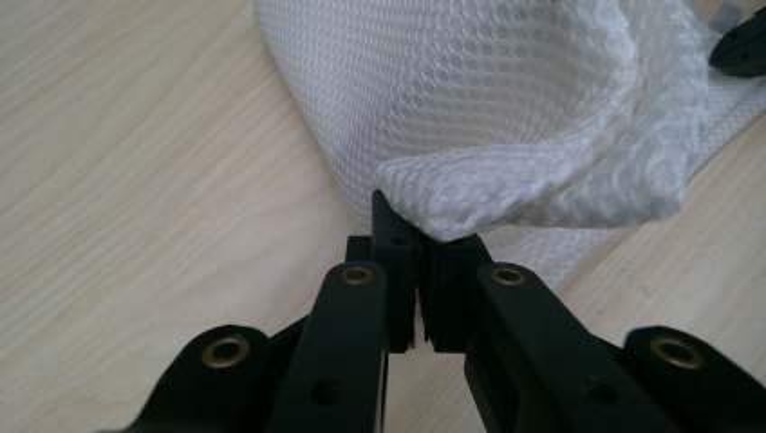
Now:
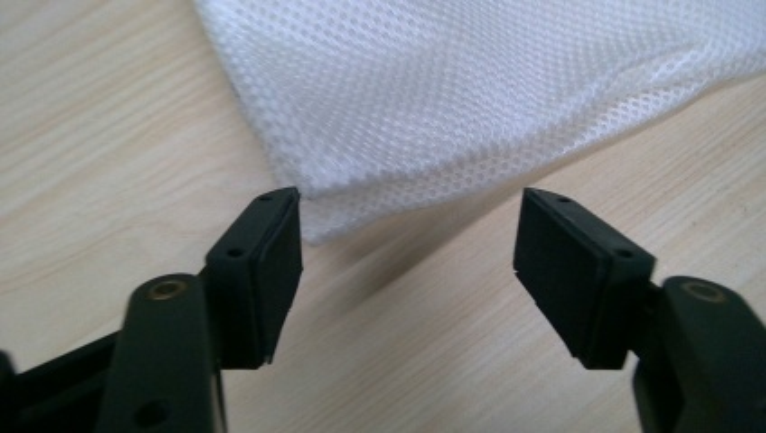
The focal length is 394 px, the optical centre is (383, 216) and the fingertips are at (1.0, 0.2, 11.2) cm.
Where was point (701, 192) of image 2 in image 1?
[601, 278]
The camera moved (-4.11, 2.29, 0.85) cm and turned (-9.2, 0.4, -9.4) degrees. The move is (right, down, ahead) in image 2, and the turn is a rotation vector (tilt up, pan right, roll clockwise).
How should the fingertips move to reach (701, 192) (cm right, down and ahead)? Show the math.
In image 1: (601, 278)
Lens distortion: small
Corrected for the turn = (601, 278) rotated by (9.2, -0.4, 9.4) degrees = (586, 248)
Shift in x = 586 - 701 = -115 px
Pixels from centre = 586 - 383 = 203 px
Depth = (focal length * move right - pixels from centre * move ahead) / shift = (394 * (-4.11) - 203 * 0.85) / (-115) = (-1619.34 - 172.55) / (-115) = -1791.89 / (-115) = 15.6 cm
Right of the camera ~ 12.8 cm
Down from the camera ~ -1.0 cm
Offset = (right, down, depth) - fingertips = (12.8, -1.0, 15.6) - (1.0, 0.2, 11.2) = (11.8, -1.2, 4.4) cm
Between the fingers? no
